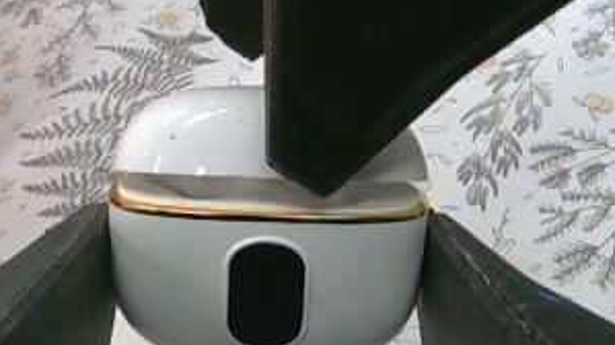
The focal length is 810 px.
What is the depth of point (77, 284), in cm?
11.8
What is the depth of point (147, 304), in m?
0.133
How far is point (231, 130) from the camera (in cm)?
13.1
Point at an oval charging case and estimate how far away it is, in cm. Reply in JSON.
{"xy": [239, 267], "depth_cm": 12.8}
